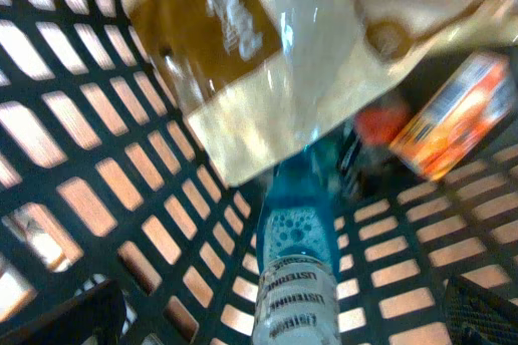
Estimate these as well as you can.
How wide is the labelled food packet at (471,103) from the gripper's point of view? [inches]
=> 1.7
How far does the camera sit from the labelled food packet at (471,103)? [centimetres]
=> 21.0
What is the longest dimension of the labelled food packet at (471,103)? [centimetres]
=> 10.0
